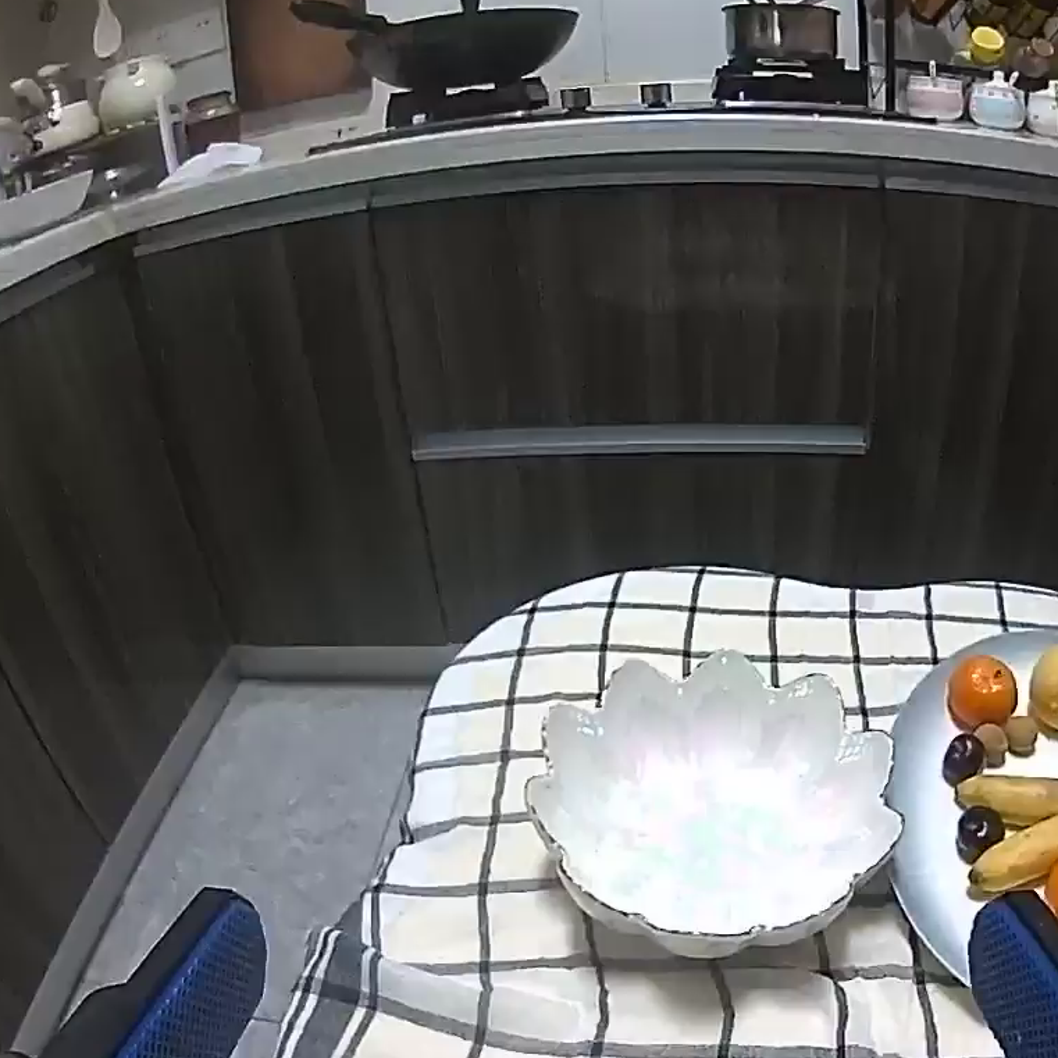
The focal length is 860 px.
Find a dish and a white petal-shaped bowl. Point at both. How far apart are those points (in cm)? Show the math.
Dish: pixel (20, 214), depth: about 82.8 cm
White petal-shaped bowl: pixel (715, 816), depth: about 48.5 cm
Gap in the image plane: about 110.4 cm
Depth gap = 82.8 - 48.5 = 34.3 cm
Straight-line distance = sqrt(gap in the image plane^2 + depth gap^2) = sqrt(110.4^2 + 34.3^2) = 115.6 cm
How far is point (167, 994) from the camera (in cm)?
8.1
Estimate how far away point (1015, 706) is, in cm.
51.1
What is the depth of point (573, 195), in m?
0.864
